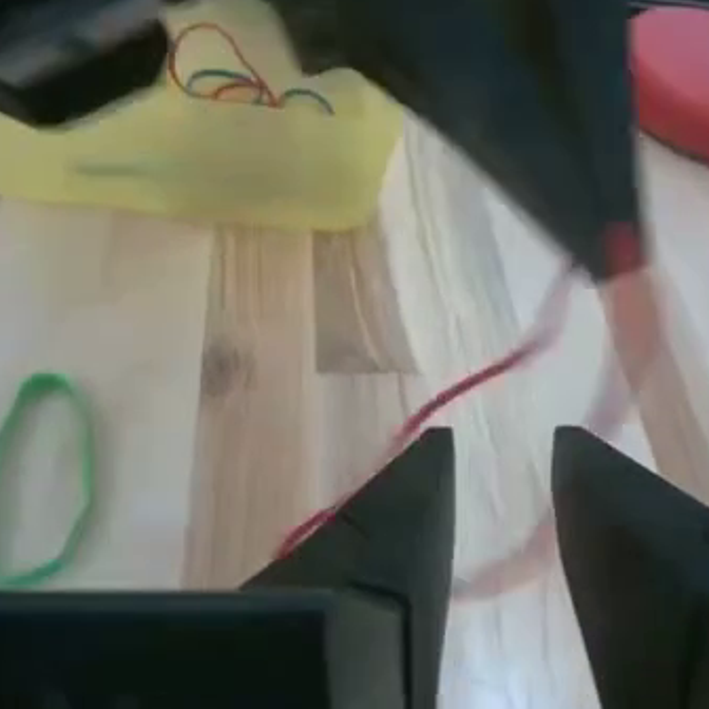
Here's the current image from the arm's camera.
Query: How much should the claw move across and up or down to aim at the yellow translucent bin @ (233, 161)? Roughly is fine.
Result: Left 4 inches, up 1 inch
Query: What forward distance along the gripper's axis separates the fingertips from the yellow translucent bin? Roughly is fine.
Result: Approximately 8 inches
